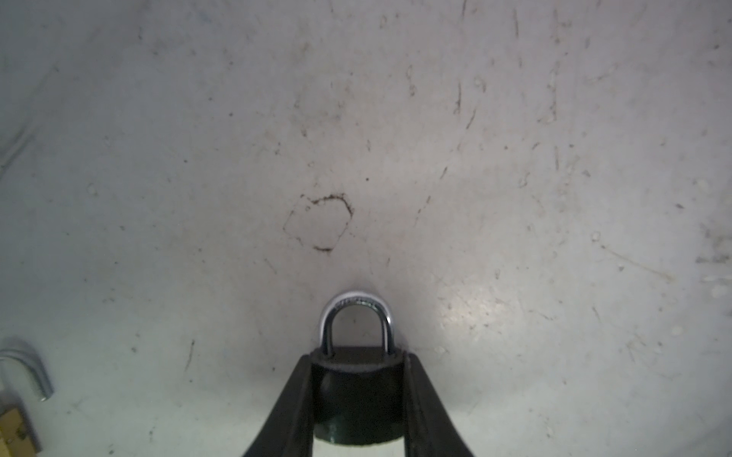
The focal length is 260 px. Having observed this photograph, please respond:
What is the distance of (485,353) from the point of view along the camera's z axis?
0.314 ft

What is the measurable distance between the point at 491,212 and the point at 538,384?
0.064m

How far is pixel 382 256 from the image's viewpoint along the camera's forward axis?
92mm

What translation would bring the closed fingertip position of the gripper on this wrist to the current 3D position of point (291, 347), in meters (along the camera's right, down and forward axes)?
(-0.025, -0.007, 0.004)

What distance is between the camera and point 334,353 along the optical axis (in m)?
0.093

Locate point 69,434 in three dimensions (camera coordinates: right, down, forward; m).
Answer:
(-0.122, 0.083, 0.108)

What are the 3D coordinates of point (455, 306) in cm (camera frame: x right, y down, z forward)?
(3.5, 2.8, 9.4)

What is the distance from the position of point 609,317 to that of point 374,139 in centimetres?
10.2

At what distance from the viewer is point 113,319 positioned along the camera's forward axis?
10.0 centimetres

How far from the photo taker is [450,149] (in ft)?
0.282

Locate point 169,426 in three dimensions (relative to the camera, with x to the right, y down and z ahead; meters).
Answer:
(-0.078, 0.078, 0.106)

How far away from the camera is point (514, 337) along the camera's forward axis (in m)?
0.094

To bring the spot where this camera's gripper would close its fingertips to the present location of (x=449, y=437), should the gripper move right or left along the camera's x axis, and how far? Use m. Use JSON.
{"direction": "right", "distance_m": 0.022}

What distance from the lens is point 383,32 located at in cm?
8.2

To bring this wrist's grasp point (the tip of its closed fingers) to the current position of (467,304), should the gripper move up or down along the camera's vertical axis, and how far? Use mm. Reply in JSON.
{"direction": "up", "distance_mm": 24}

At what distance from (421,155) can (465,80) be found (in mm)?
26

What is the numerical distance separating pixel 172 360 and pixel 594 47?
18.0 centimetres

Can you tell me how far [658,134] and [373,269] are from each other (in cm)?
10.1

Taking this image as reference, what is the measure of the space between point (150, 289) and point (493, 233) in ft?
0.418

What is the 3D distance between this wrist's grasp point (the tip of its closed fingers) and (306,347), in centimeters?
2.1

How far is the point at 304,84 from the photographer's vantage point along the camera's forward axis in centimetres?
8.5

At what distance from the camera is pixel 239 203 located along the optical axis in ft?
0.300
